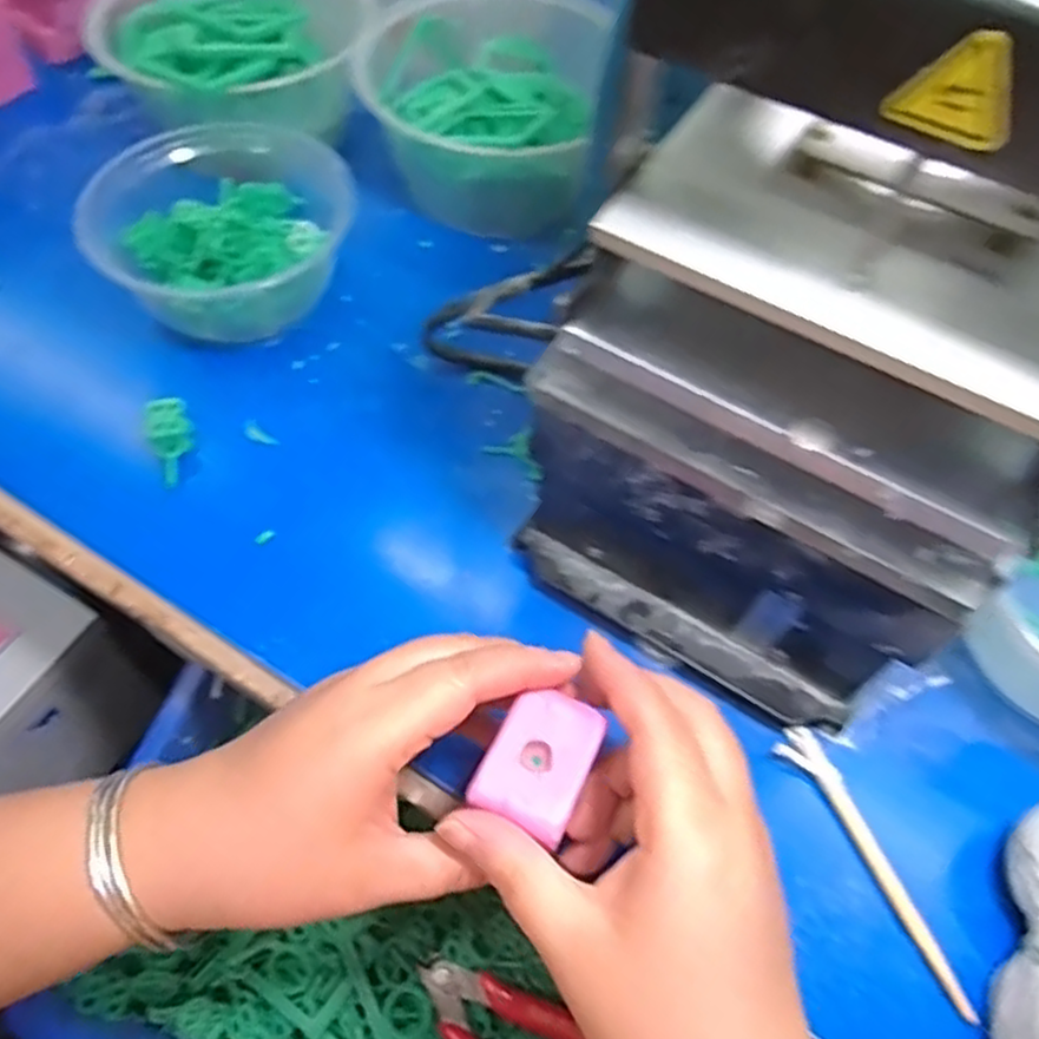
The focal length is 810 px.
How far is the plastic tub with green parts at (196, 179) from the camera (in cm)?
43.6
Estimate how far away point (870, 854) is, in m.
0.303
